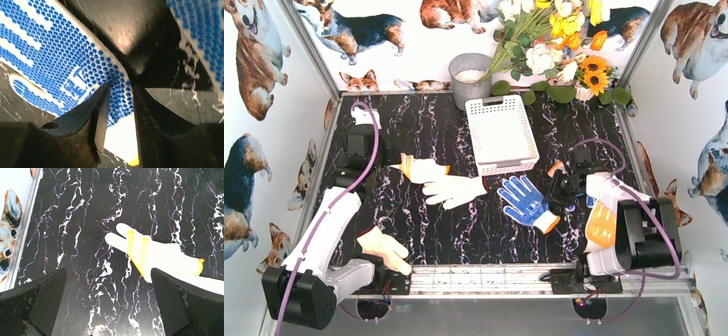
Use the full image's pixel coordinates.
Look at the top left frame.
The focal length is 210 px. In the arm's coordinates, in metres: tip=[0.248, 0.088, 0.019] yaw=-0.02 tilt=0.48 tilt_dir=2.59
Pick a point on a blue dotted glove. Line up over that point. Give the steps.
Blue dotted glove: at (45, 51)
Where the gripper would land: (121, 86)
Error right in the image ≈ -0.066 m
Error up in the image ≈ 0.011 m
Image right, in the arm's axes = (cos(yaw), sin(yaw)) = (cos(-0.02), sin(-0.02)) = (1.000, -0.020)
Image up, in the arm's axes = (-sin(yaw), cos(yaw)) = (0.020, 1.000)
Move = error right × image right + error up × image up = -0.066 × (1.000, -0.020) + 0.011 × (0.020, 1.000) = (-0.066, 0.012) m
Target = tip + move = (0.248, 0.088) + (-0.066, 0.012) = (0.182, 0.100) m
Length of the move = √((-0.066)² + 0.012²) = 0.067 m
Lined up to begin with (within 0.02 m)? 0.067 ≥ 0.02, so no
